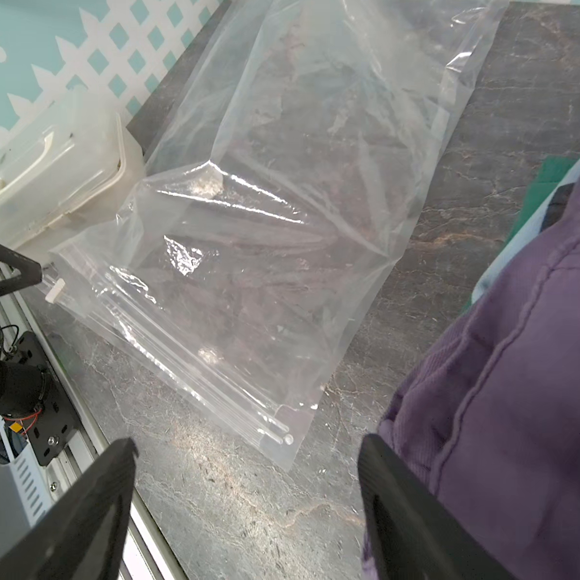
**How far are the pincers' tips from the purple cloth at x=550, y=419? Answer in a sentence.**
Measured from the fingertips, the purple cloth at x=550, y=419 is 13.0 cm away.

